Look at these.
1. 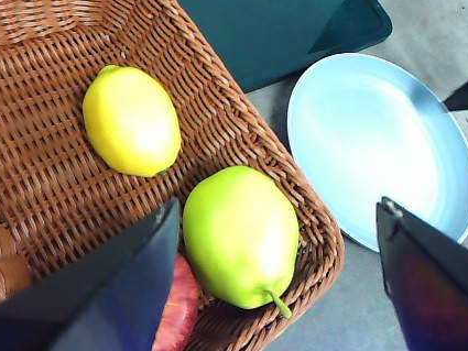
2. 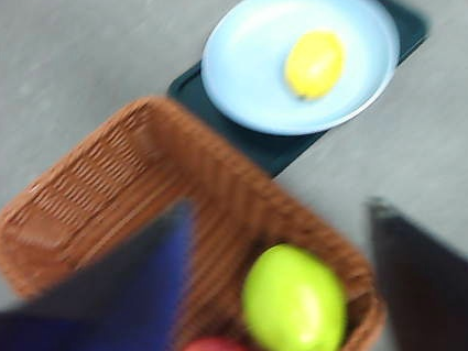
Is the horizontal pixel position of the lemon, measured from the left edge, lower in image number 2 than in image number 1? no
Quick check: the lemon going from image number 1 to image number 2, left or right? right
